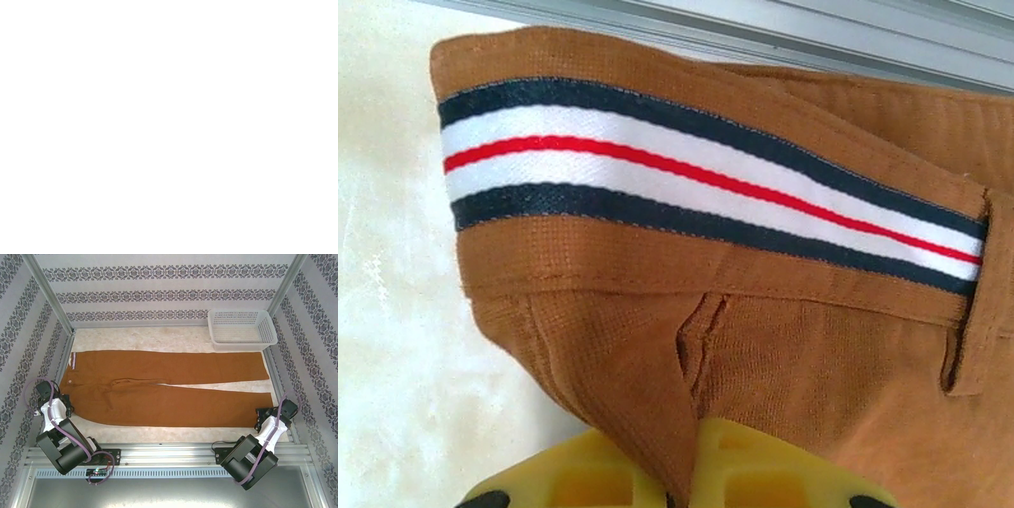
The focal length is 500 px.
Input: How far from the camera would you say the striped waistband near (x=698, y=176) is?
Output: The depth at the striped waistband near (x=698, y=176) is 10.4 cm.
Input: How far is pixel (x=688, y=166) from me, looking through this camera?
Output: The distance between the lens and pixel (x=688, y=166) is 10.3 cm.
Input: how far away is pixel (x=702, y=71) from the camera in this shot
Output: The camera sees pixel (x=702, y=71) at a depth of 10.2 cm.
Input: How far does pixel (x=544, y=264) lie from the point of view of this shot?
Output: The distance between the lens and pixel (x=544, y=264) is 8.3 cm.
